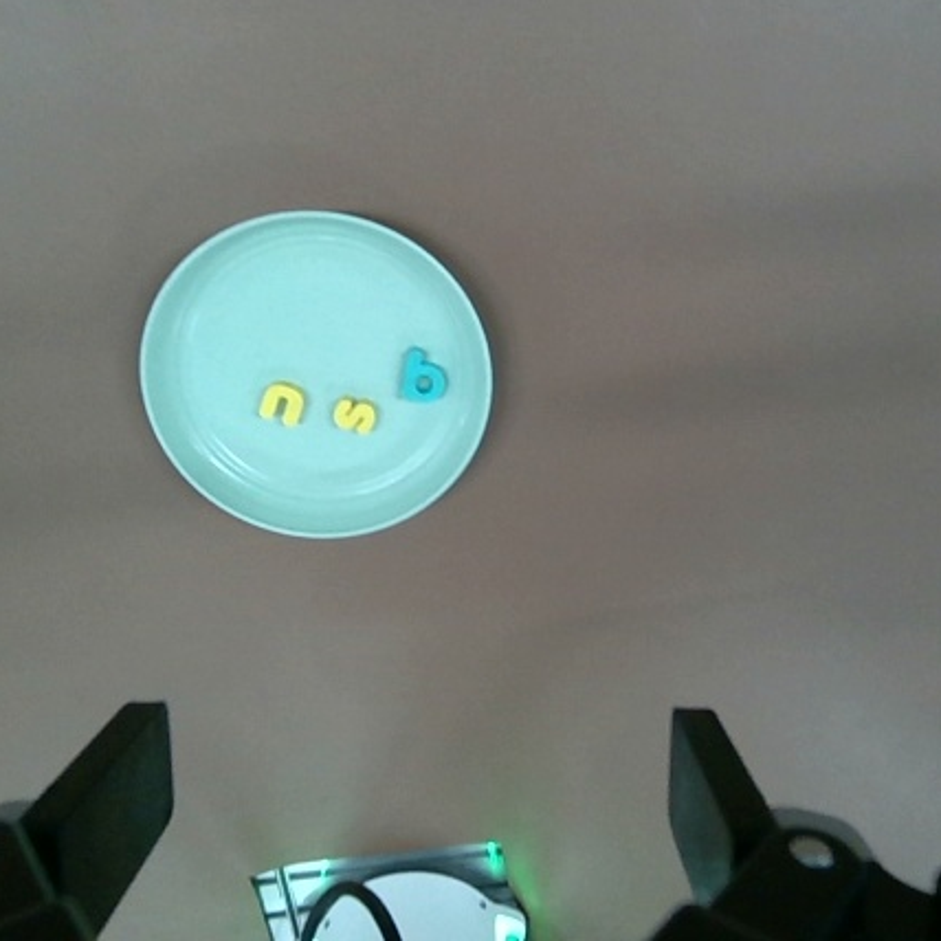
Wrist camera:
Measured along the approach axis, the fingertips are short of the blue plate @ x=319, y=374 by 35.0 centimeters.
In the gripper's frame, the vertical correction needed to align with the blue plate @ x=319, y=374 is 4.5 centimeters up.
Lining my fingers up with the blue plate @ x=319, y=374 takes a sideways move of 8.4 centimeters to the left.
